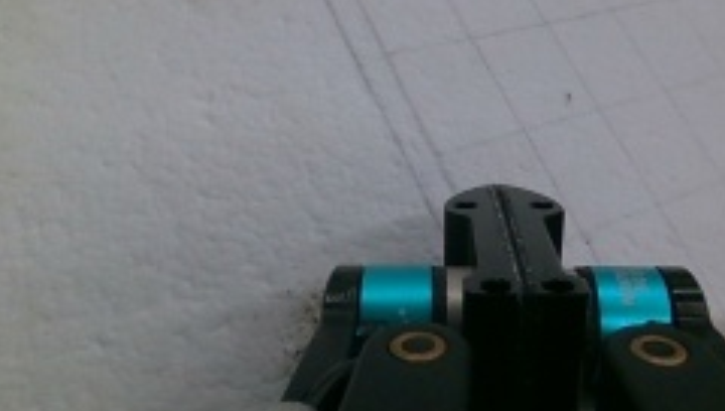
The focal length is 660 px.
Any idea how far pixel (663, 288) is from pixel (182, 306)? Answer in cm.

7

Distance of pixel (173, 28) from the lens? Answer in cm.

12

Estimate how far from the lens pixel (182, 306) is. Answer in cm.

10

How far away does pixel (663, 288) sit from the point where this was shot? Answer in cm.

8

At what distance from the camera does pixel (318, 210) appear? Answer in cm.

11

